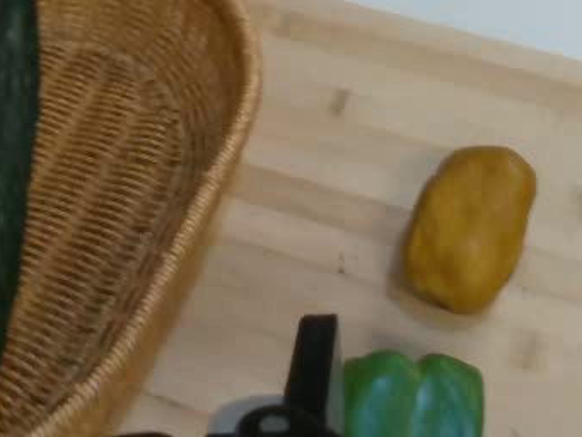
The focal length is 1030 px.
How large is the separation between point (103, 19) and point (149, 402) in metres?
0.241

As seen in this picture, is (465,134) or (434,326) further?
(465,134)

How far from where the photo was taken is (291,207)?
56.5cm

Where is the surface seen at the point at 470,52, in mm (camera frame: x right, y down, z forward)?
(109, -102, 620)

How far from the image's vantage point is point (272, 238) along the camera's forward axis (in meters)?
0.554

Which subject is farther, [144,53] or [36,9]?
[144,53]

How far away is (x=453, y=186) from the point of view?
505 millimetres

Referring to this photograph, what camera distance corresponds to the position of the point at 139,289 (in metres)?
0.529

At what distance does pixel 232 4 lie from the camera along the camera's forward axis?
547 mm

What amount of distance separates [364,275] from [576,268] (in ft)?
0.364

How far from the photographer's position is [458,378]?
0.443 metres

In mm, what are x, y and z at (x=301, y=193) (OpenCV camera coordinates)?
(6, -14, 569)

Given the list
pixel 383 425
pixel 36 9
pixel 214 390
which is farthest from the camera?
pixel 36 9

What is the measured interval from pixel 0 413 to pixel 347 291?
0.174 m

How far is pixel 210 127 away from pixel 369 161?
0.091 metres

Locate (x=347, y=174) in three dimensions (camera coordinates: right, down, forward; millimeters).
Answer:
(31, -24, 575)

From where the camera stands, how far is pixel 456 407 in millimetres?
437

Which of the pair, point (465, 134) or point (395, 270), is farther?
point (465, 134)

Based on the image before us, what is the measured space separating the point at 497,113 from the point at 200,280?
198 millimetres

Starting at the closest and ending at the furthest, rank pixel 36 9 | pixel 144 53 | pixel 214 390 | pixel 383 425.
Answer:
pixel 383 425 → pixel 214 390 → pixel 36 9 → pixel 144 53

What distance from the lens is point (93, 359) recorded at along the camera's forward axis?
1.675 feet

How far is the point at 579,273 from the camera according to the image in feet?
1.743

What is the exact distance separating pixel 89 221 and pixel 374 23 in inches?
8.51
